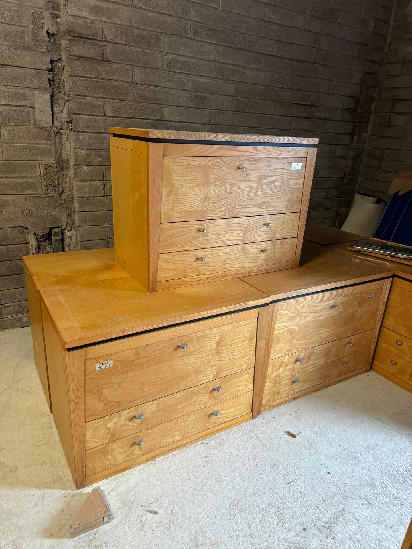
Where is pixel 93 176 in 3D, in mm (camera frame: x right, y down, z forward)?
(-731, -638, 2416)

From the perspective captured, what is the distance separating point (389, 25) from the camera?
3.51 metres

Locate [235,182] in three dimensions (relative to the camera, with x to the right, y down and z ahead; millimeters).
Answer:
(133, -411, 1663)

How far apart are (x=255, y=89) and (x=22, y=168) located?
186 centimetres

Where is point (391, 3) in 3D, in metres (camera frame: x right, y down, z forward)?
(1.73, -2.52, 3.46)

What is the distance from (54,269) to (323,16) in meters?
3.05

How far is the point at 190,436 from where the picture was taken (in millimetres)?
1652

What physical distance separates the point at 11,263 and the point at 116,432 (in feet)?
4.80

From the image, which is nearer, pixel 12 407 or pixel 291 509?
pixel 291 509

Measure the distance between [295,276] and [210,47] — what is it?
1827mm

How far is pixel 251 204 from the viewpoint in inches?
68.7

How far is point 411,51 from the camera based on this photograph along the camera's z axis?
3.38 m

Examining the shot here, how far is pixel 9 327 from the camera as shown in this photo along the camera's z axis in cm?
247

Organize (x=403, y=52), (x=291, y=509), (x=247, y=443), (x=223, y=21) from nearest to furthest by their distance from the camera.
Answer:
(x=291, y=509), (x=247, y=443), (x=223, y=21), (x=403, y=52)

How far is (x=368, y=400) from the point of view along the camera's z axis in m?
2.02

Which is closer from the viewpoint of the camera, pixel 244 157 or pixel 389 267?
pixel 244 157

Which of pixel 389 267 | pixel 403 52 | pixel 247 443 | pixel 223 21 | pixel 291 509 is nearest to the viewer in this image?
pixel 291 509

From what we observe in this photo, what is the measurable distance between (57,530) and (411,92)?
13.4 ft

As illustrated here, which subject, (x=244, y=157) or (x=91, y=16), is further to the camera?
(x=91, y=16)

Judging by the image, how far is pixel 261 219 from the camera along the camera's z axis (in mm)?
1802

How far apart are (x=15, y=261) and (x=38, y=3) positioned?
1.46 meters

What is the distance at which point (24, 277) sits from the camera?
231cm

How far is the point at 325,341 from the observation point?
1.99 meters
